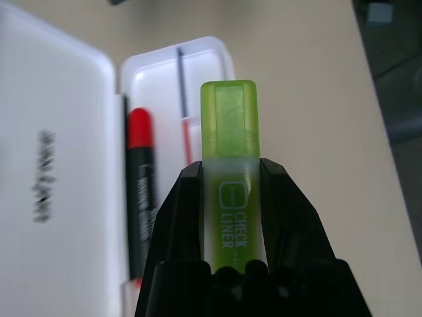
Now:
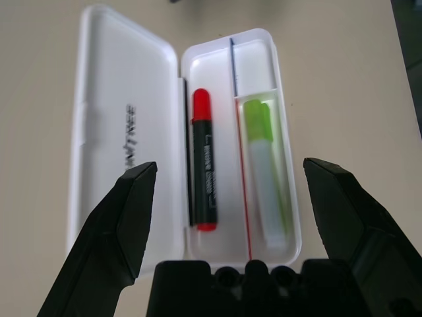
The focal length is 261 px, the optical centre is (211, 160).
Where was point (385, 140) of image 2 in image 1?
[357, 168]
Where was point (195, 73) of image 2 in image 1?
[138, 88]
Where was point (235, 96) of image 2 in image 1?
[184, 117]
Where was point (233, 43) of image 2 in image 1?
[181, 54]
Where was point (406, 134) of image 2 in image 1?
[379, 161]
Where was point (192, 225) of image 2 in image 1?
[132, 280]
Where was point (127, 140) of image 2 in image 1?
[39, 179]
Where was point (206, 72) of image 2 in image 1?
[151, 87]
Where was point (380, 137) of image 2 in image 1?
[351, 164]
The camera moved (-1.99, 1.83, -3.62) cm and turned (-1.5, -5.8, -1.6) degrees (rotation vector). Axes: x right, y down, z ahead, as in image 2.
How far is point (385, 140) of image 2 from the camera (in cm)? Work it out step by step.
Same point in image 1: (357, 168)
Lens distortion: small
Corrected for the turn = (357, 168) rotated by (1.5, 5.8, 1.6) degrees = (394, 166)
Disparity in y = 166 - 140 = 26 px
Pixels from centre = 166 - 160 = 6 px
Depth = (focal length * move down - pixels from centre * move ahead) / disparity = (261 * 1.83 - 6 * (-3.62)) / 26 = (477.63 - (-21.72)) / 26 = 499.35 / 26 = 19.2 cm
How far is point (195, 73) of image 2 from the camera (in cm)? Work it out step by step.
Same point in image 1: (138, 88)
Lens distortion: small
Corrected for the turn = (138, 88) rotated by (1.5, 5.8, 1.6) degrees = (167, 81)
Disparity in x = 167 - 195 = -28 px
Pixels from centre = 167 - 211 = -44 px
Depth = (focal length * move right - pixels from centre * move ahead) / disparity = (261 * (-1.99) - (-44) * (-3.62)) / (-28) = (-519.39 - 159.28) / (-28) = -678.67 / (-28) = 24.2 cm
